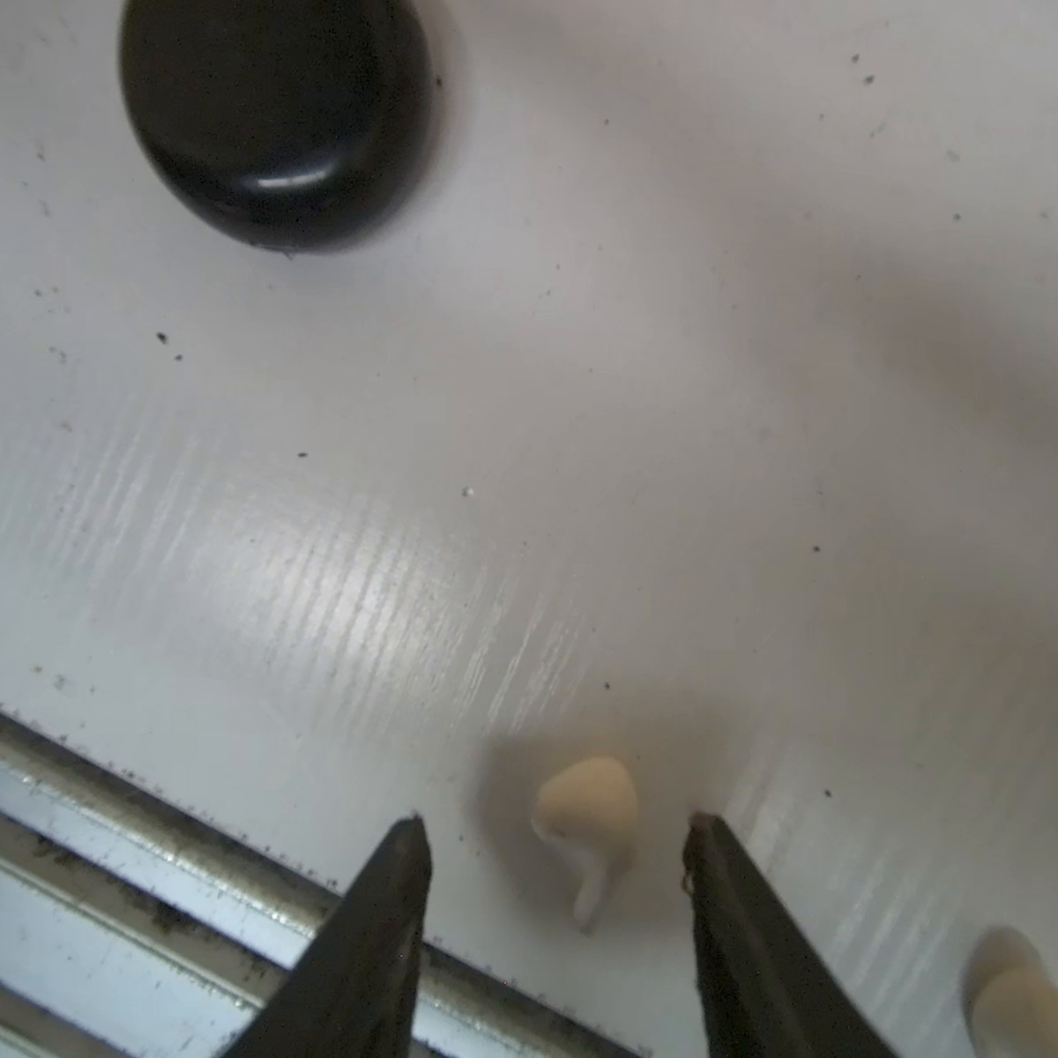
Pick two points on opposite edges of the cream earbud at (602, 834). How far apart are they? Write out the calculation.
Actual size ~ 1.7 cm
Opposite edges: (558, 855), (640, 817)
Size in pixels = sqrt((640 - 558)**2 + (855 - 817)**2) = 90 px
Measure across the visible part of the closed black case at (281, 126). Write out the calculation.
Actual size ~ 4.6 cm
Opposite edges: (131, 126), (431, 126)
Size in pixels = 431 - 131 = 300 px
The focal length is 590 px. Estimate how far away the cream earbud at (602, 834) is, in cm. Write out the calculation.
Depth = focal length * actual size / size in pixels = 590 * 1.7 / 90 = 11.1 cm
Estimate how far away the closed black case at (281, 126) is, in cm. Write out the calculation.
Depth = focal length * actual size / size in pixels = 590 * 4.6 / 300 = 9.0 cm
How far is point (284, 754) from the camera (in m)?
0.114
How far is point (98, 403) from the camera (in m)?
0.113
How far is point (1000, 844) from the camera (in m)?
0.109
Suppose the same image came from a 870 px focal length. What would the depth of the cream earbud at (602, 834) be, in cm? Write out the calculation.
Depth = focal length * actual size / size in pixels = 870 * 1.7 / 90 = 16.4 cm
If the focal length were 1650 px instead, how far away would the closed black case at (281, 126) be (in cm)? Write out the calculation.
Depth = focal length * actual size / size in pixels = 1650 * 4.6 / 300 = 25.3 cm
